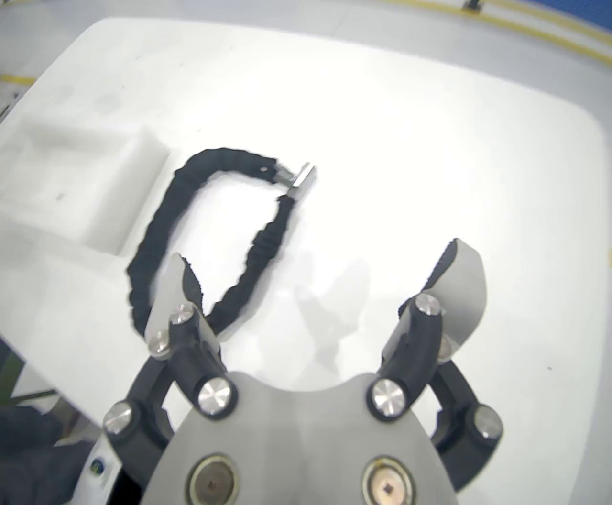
[request] between the spot at pixel (168,164) and the spot at pixel (258,281) which is further from camera
[reply] The spot at pixel (168,164).
[request] Which is nearest the camera out of the spot at pixel (147,420) and the spot at pixel (147,231)?
[reply] The spot at pixel (147,420).
[request] Please tell me the depth of the spot at pixel (404,202) as seen from the camera.
[reply] 25.6 cm.
[request] Is the spot at pixel (349,219) less than 50 cm away from where the picture was taken?
[reply] Yes.
[request] From the camera, how far is the spot at pixel (95,383)?
[reply] 22.6 cm.
[request] What's the spatial distance between the spot at pixel (404,202) and the spot at pixel (168,164)?
[reply] 30.5 cm.
[request] What's the length of the vector from the spot at pixel (258,281) to the spot at pixel (95,383)?
[reply] 20.7 cm.
